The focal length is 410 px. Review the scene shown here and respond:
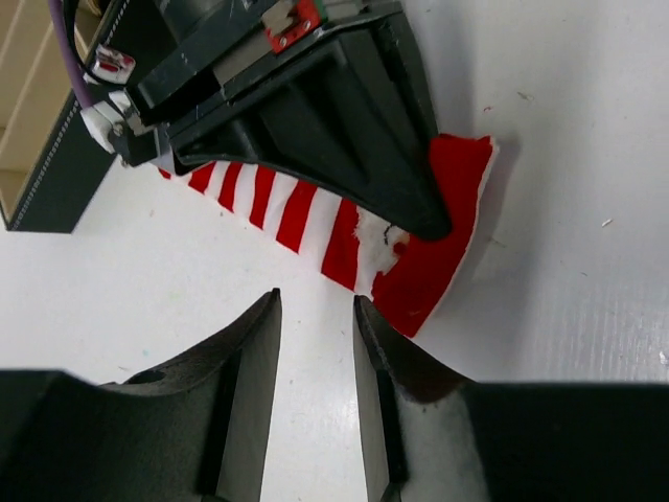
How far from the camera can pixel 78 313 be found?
1.185ft

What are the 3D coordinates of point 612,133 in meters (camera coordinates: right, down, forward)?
(0.101, -0.044, 0.147)

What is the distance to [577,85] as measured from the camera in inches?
6.01

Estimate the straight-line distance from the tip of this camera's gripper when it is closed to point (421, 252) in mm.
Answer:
48

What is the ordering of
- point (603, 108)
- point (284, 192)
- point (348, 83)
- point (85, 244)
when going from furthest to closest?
1. point (85, 244)
2. point (284, 192)
3. point (603, 108)
4. point (348, 83)

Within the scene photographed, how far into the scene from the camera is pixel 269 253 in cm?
23.7

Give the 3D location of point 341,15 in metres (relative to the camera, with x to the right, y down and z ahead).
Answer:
(0.003, -0.073, 0.124)

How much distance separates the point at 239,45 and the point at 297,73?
2.2cm

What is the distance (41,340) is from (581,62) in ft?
1.598

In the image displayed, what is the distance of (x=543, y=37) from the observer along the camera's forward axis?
6.26 inches

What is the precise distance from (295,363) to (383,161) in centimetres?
12.8

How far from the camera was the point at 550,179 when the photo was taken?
15.8cm

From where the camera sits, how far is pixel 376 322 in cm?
11.3

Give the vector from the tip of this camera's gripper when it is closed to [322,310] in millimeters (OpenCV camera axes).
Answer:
(0, 12, 67)

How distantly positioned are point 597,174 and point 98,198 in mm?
352

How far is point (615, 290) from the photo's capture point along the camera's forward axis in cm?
14.6

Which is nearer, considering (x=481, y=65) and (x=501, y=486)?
(x=501, y=486)

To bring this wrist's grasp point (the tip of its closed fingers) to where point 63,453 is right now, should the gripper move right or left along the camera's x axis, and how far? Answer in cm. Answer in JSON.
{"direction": "left", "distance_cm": 1.9}

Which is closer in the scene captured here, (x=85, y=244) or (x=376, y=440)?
(x=376, y=440)

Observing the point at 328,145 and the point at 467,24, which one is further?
the point at 467,24

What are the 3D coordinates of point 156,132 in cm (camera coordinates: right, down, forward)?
(-9.0, -6.2, 20.7)

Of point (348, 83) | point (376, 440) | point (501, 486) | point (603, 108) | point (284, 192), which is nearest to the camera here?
point (501, 486)

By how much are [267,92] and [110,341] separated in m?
0.280

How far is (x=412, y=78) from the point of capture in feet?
0.501

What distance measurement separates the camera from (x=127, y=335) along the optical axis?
31.9 cm

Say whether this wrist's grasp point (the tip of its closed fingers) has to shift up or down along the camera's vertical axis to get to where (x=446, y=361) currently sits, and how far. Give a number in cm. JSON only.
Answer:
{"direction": "down", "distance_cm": 3.0}

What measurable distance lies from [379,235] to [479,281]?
0.047 meters
